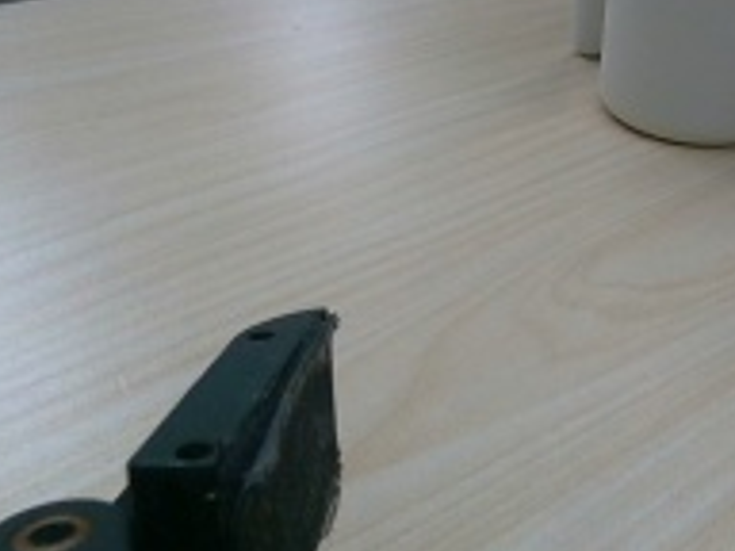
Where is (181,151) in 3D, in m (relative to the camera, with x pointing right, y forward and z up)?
(-0.059, 0.289, 0.041)

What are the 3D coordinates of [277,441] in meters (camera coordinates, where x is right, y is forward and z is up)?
(-0.008, 0.081, -0.016)

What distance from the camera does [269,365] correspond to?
0.294ft

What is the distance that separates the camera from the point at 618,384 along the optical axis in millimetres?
181

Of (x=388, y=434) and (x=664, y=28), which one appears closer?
(x=388, y=434)

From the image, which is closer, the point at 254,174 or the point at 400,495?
the point at 400,495

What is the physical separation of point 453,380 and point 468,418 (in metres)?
0.01

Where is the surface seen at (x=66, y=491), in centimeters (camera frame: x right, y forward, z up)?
(-5.6, 16.9, -4.2)

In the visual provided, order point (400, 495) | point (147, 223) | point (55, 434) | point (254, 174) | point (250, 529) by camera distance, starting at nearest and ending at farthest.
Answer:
point (250, 529), point (400, 495), point (55, 434), point (147, 223), point (254, 174)

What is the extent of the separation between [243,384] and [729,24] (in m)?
0.22

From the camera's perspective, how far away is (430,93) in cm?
32.2

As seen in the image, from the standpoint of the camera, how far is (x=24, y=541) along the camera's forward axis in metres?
0.07

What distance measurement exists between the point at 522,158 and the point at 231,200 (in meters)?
0.09

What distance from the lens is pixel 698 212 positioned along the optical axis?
0.787ft

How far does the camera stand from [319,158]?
0.28m

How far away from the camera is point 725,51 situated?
0.819 feet

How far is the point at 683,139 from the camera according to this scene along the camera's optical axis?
27.0 centimetres

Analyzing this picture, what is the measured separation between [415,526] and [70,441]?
7.5cm

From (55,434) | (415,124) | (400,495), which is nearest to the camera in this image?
(400,495)

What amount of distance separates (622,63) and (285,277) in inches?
5.49

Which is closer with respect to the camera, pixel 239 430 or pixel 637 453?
pixel 239 430

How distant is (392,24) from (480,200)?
164mm

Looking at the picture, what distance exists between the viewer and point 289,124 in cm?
30.3
